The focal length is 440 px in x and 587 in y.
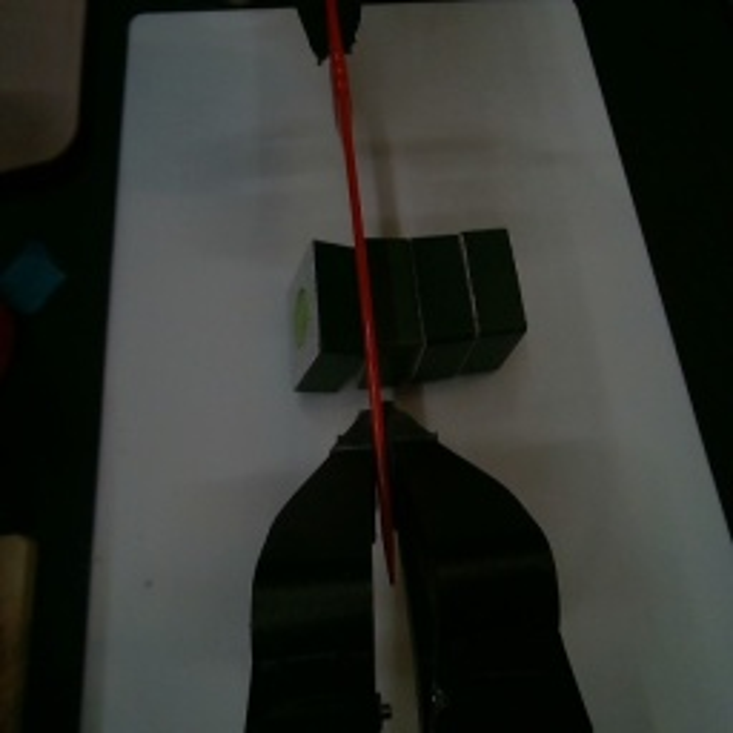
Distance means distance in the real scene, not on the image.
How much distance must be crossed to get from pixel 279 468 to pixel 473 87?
0.558ft

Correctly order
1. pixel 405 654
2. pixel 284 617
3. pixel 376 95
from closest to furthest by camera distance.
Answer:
pixel 284 617, pixel 405 654, pixel 376 95

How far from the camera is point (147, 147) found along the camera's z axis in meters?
0.204

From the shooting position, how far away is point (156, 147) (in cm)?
20.4

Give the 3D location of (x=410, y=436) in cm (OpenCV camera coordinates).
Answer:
(1.1, 1.2, 11.5)

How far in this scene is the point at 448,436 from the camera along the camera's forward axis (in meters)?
0.180

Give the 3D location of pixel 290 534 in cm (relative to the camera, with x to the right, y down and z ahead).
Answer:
(-1.4, 2.2, 8.1)

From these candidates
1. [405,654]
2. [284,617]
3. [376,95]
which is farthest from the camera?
[376,95]

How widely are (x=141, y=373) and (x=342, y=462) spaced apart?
0.115 metres

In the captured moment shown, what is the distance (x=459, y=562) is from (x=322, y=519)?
0.087ft

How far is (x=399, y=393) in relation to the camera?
18.2cm

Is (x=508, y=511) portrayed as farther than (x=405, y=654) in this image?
No

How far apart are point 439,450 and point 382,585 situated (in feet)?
0.233

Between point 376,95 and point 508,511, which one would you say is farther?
point 376,95

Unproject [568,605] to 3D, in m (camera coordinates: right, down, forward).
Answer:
(0.077, 0.066, 0.168)

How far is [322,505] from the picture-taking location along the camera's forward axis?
89 millimetres

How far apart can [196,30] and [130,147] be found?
5.9 cm

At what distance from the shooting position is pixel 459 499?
0.088m

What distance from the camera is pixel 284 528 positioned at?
0.082 m

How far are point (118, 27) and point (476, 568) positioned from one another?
257 millimetres

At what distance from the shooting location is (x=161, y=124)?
0.207m

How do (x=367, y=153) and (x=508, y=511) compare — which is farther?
(x=367, y=153)

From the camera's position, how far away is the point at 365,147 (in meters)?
0.211
